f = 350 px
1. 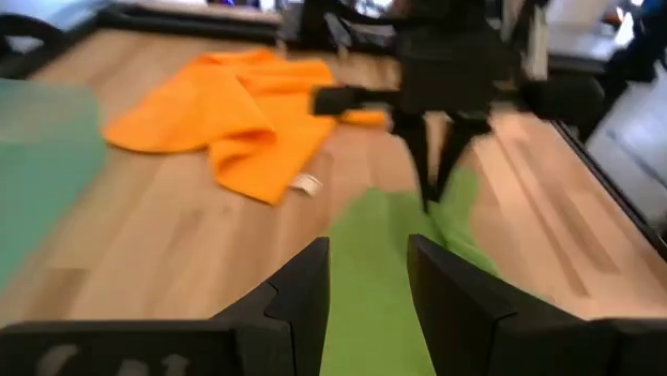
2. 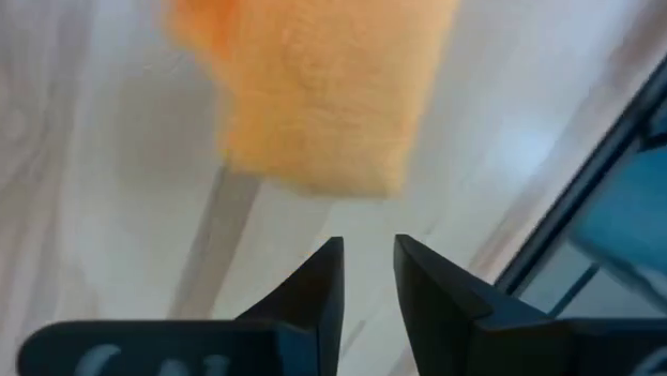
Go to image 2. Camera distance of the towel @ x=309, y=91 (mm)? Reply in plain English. Measured from the camera, the towel @ x=309, y=91 is 122mm away.
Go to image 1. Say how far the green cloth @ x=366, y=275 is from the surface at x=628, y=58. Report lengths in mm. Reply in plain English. The real-world distance between the green cloth @ x=366, y=275 and the surface at x=628, y=58 is approximately 672mm.
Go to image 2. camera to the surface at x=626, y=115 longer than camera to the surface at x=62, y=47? Yep
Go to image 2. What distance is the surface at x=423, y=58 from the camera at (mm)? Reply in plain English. The z-distance from the camera to the surface at x=423, y=58 is 124mm.
